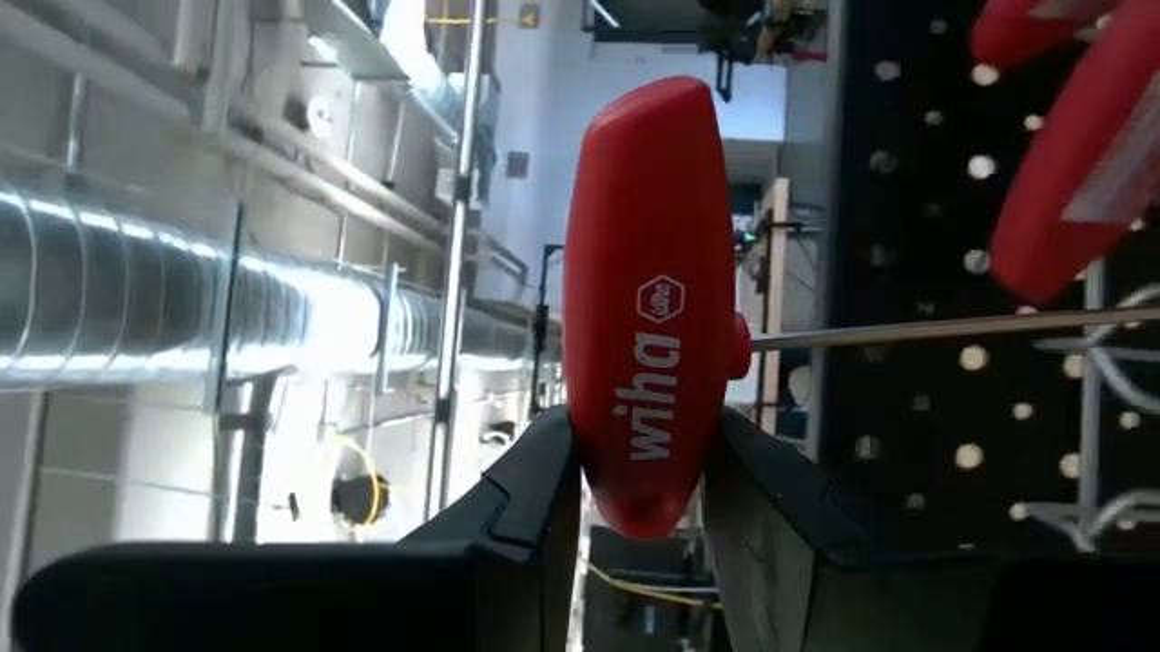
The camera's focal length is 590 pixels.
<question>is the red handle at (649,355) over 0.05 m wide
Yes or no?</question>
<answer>no</answer>
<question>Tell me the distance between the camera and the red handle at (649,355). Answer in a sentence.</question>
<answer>The scene depth at the red handle at (649,355) is 0.087 m.</answer>
